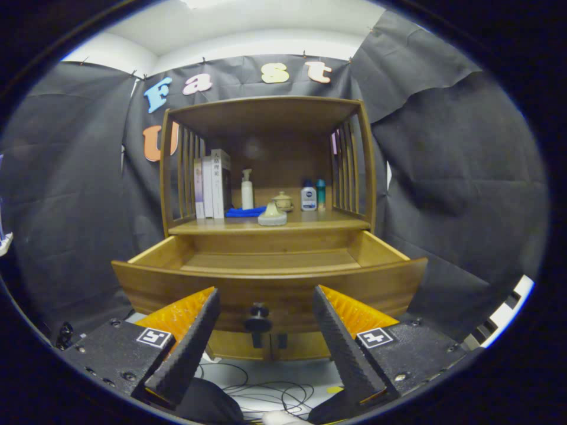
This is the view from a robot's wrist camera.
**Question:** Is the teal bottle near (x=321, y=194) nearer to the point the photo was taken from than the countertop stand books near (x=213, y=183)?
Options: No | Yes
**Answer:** No

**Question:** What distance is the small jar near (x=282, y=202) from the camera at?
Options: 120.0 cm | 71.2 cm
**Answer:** 71.2 cm

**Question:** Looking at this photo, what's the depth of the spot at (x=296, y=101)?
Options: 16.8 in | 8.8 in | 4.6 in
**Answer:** 16.8 in

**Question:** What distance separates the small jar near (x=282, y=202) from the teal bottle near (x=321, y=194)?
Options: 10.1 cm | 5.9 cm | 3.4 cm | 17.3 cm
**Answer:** 17.3 cm

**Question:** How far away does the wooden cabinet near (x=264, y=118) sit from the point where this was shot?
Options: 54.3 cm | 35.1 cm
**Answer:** 54.3 cm

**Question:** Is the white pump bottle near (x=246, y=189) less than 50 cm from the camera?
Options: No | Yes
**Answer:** No

